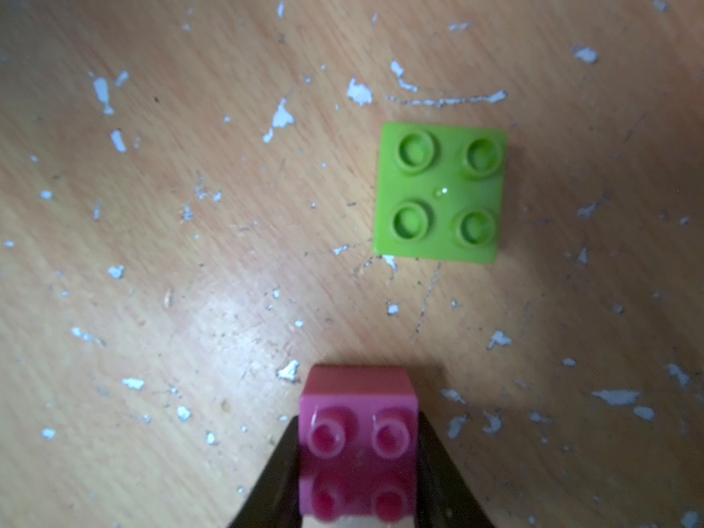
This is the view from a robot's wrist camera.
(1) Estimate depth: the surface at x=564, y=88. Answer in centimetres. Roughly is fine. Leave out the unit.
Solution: 9
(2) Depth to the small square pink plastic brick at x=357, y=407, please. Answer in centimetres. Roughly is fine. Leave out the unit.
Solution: 8
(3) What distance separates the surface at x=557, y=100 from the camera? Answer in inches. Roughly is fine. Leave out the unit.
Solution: 4
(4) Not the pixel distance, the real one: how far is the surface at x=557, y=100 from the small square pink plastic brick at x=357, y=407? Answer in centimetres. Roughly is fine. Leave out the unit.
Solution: 10
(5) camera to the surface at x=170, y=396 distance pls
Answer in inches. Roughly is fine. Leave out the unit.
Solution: 4
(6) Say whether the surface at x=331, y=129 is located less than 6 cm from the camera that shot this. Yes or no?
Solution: no
